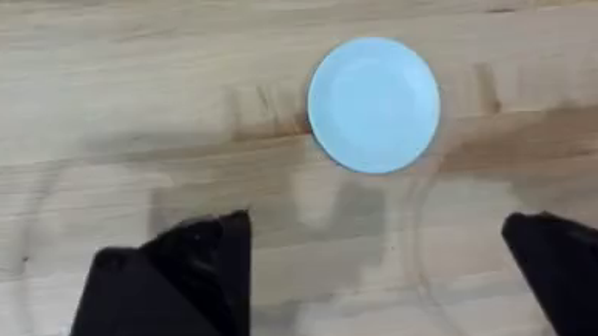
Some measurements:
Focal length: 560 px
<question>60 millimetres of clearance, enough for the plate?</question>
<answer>Nope</answer>
